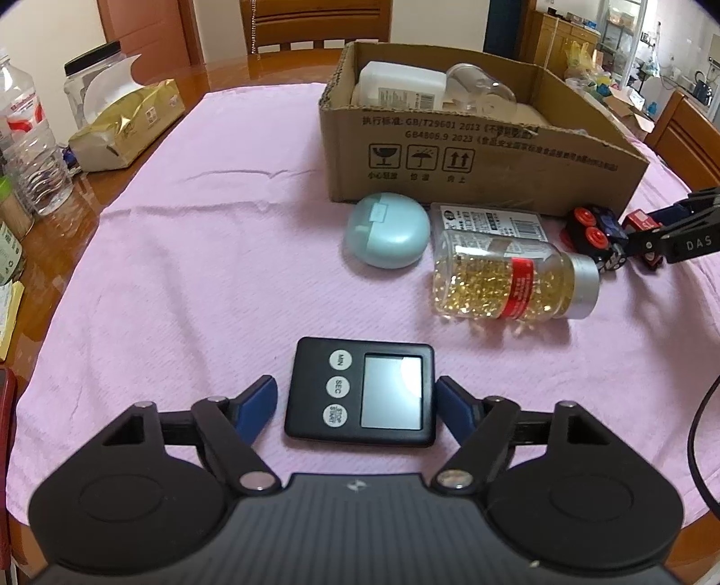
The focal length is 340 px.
1. Calculate the distance from the black digital timer at 360,393 to the surface at 363,163. No need to be exact. Answer in a sentence.
The surface at 363,163 lies at a distance from the black digital timer at 360,393 of about 140 millimeters.
2. nearer the camera? the silver cap at 583,286 or the flat labelled plastic box at 491,223
Answer in a sentence.
Comparing how far the silver cap at 583,286 and the flat labelled plastic box at 491,223 are from the camera, the nearer is the silver cap.
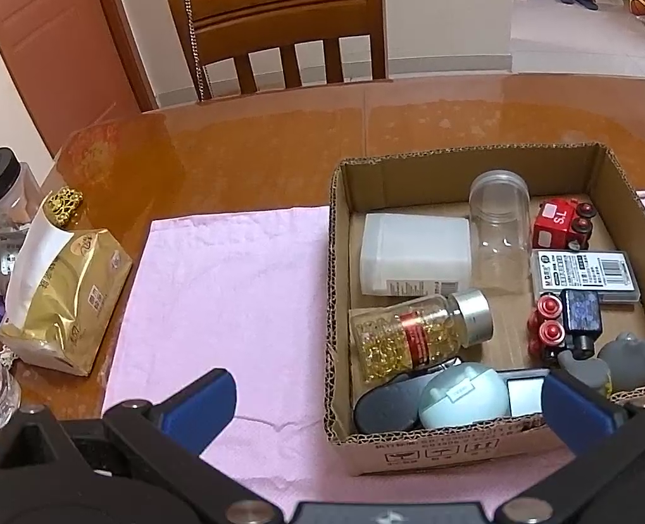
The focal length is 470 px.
3. Calculate the distance from the frosted white tub at 416,252 to the surface at 309,156. No need to be exact. Answer in a sentence.
The surface at 309,156 lies at a distance from the frosted white tub at 416,252 of about 232 millimeters.
4. nearer the camera? the frosted white tub at 416,252 or the glossy wooden desk at 268,140
Answer in a sentence.
Comparing how far the frosted white tub at 416,252 and the glossy wooden desk at 268,140 are from the camera, the nearer is the frosted white tub.
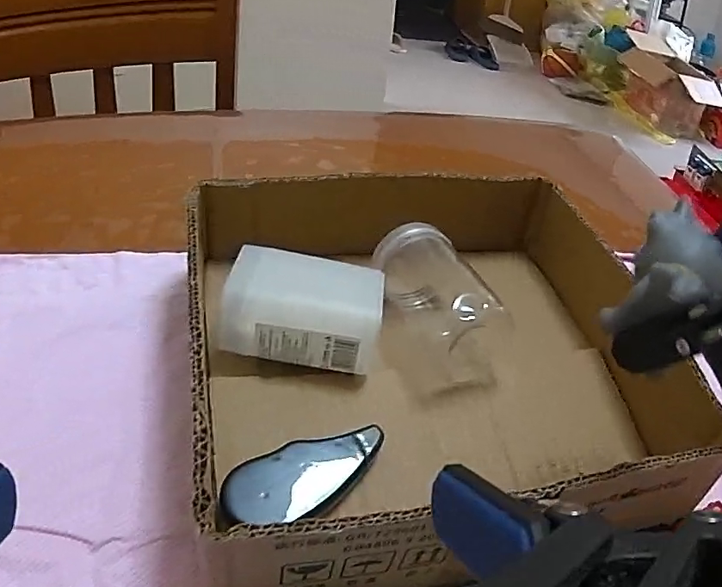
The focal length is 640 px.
5. Calculate the distance from the white plastic container at 301,311 to the pink cloth at 26,358. No need to be exact. Answer in a sentence.
The pink cloth at 26,358 lies at a distance from the white plastic container at 301,311 of about 165 millimeters.
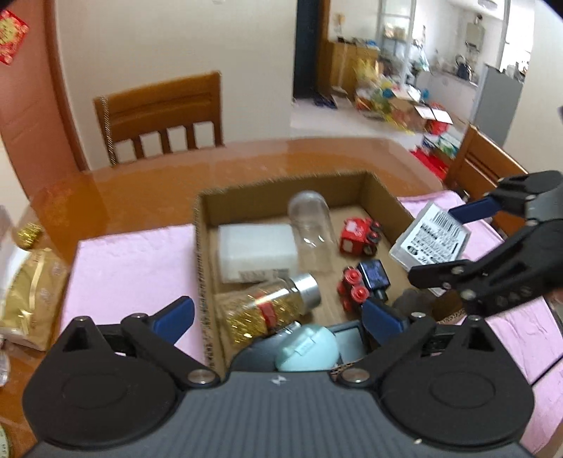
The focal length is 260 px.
6. Calculate the distance from the cardboard box at 267,186 to the surface at 330,320. No need to be exact. Answer in a sentence.
The surface at 330,320 lies at a distance from the cardboard box at 267,186 of about 184 millimeters.
